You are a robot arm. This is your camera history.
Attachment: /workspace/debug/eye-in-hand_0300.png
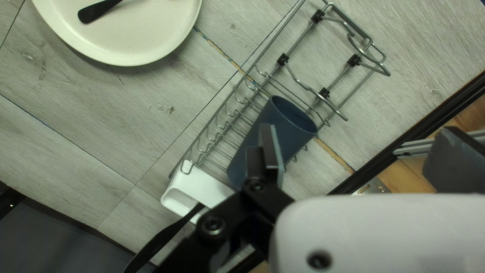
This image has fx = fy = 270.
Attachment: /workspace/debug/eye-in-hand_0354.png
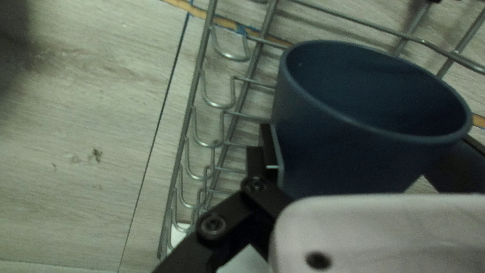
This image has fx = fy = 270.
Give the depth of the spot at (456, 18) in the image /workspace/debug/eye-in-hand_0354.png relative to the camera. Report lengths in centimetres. 18.5 cm
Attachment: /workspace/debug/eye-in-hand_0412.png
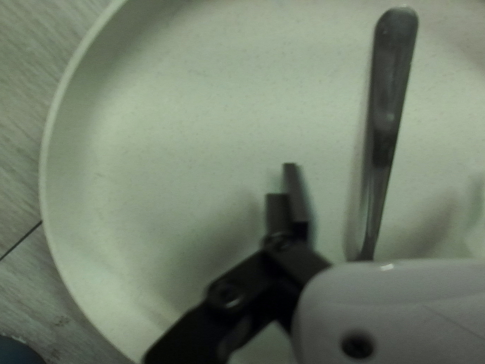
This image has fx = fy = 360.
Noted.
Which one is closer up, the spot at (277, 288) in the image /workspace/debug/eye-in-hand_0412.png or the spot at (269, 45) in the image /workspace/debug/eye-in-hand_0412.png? the spot at (277, 288) in the image /workspace/debug/eye-in-hand_0412.png
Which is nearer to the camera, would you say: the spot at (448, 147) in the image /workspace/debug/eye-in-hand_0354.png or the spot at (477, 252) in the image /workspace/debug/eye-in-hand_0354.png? the spot at (477, 252) in the image /workspace/debug/eye-in-hand_0354.png
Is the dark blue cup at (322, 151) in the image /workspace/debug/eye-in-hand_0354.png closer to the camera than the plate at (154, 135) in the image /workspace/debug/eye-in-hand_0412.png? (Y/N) Y
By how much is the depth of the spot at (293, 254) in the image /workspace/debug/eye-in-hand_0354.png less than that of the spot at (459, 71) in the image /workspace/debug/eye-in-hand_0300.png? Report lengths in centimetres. 37.2 cm
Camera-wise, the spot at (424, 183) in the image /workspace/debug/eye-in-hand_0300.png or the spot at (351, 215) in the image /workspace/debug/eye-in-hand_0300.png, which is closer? the spot at (351, 215) in the image /workspace/debug/eye-in-hand_0300.png
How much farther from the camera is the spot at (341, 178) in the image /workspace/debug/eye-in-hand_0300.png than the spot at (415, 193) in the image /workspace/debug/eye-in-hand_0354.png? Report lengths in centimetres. 24.3 cm
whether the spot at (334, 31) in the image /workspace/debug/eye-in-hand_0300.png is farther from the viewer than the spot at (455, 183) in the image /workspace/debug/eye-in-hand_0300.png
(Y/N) Y
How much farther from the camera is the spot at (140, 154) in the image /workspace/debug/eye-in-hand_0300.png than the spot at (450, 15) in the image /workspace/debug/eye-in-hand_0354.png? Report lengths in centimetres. 33.4 cm
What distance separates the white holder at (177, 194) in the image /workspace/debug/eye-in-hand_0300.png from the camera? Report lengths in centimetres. 47.6 cm
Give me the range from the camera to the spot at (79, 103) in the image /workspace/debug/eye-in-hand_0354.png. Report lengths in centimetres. 19.7 cm
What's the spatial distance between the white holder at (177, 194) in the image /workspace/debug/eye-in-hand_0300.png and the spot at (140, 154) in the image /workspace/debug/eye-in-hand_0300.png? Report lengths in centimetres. 11.3 cm
